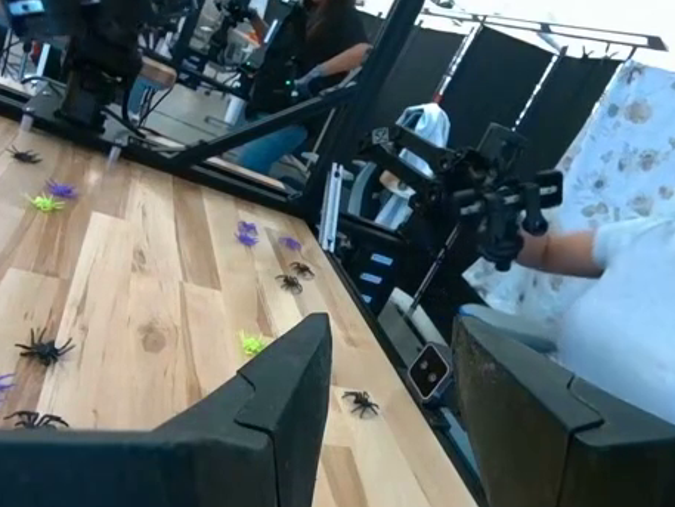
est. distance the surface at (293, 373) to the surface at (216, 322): 0.382 meters
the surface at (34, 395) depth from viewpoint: 0.287 meters
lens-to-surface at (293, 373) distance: 0.074 meters
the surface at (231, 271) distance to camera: 0.540 meters
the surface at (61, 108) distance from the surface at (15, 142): 0.096 meters
